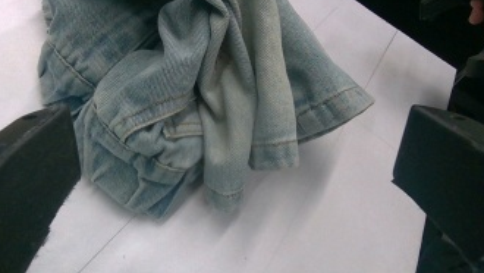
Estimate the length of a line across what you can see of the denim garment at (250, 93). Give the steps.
Real size ≈ 22.4 cm
Endpoints: (43, 93), (365, 93)
Size in pixels = 365 - 43 = 322 px
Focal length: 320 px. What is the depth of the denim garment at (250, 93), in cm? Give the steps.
Depth = focal length * real size / size in pixels = 320 * 22.4 / 322 = 22.3 cm
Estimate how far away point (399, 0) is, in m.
0.564
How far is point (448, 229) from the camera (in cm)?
7.3
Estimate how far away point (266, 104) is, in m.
0.186
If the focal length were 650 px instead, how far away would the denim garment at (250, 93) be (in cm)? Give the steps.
Depth = focal length * real size / size in pixels = 650 * 22.4 / 322 = 45.2 cm
